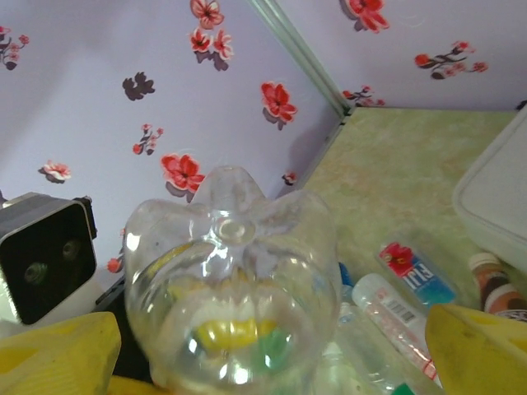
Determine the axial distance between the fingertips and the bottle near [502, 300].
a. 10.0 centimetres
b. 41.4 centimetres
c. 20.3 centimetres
c.
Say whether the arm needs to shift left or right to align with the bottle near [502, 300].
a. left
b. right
b.
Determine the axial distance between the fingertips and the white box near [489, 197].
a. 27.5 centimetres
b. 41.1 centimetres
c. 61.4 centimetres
a.
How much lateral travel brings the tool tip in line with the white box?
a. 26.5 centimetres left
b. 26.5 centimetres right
b.
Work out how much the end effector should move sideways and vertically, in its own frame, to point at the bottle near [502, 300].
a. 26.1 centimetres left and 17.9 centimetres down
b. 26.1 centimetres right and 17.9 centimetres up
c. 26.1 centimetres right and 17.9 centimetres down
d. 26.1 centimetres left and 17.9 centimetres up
c.
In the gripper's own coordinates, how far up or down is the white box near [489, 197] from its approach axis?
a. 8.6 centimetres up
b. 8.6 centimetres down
b.
